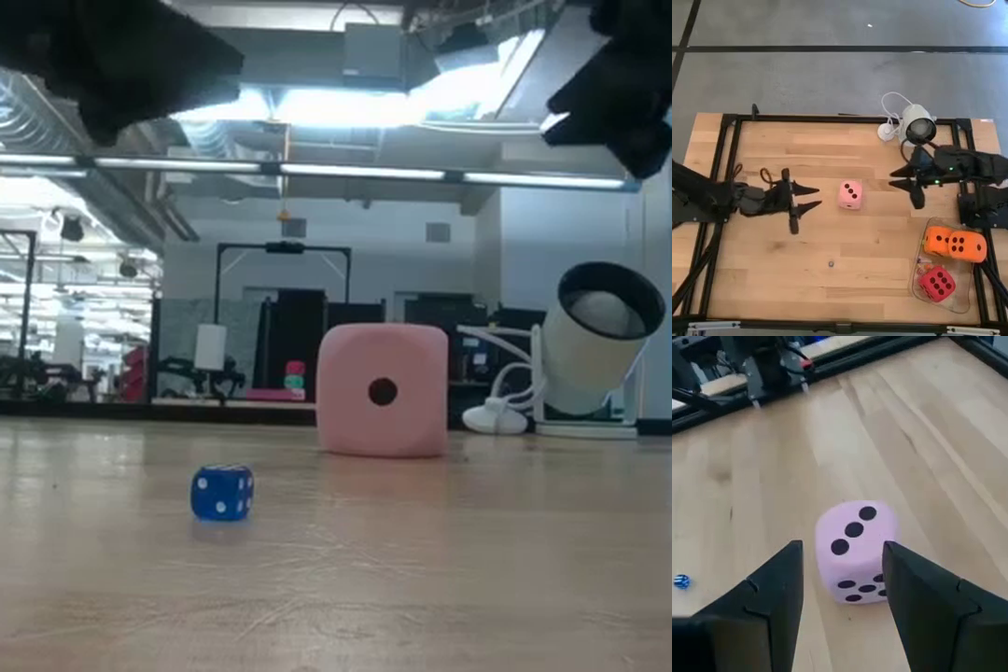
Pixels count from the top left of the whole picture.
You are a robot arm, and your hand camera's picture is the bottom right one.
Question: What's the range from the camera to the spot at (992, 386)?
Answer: 50.2 cm

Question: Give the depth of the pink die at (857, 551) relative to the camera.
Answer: 27.1 cm

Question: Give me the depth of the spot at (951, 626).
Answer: 6.5 cm

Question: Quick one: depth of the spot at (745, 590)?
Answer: 6.7 cm

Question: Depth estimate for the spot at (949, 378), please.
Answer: 53.9 cm

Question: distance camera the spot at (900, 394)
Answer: 53.9 cm

